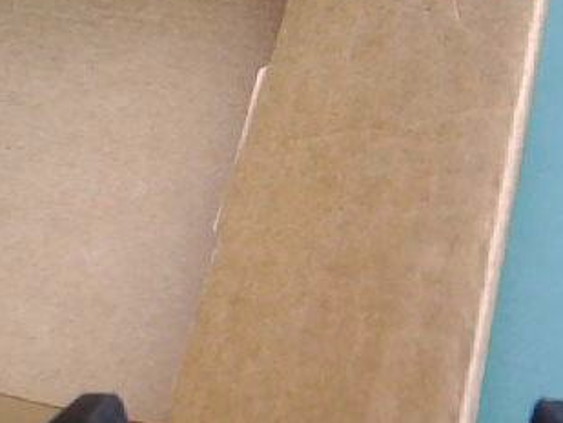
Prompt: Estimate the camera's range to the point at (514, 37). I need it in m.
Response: 0.225 meters

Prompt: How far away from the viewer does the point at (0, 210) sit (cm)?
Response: 34.3 centimeters

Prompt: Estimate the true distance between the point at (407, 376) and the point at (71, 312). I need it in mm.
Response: 158 millimeters

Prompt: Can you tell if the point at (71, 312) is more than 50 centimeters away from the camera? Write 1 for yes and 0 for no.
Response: 0

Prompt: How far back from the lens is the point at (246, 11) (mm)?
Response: 358 millimeters

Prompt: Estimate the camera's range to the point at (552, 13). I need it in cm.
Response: 33.9 centimeters

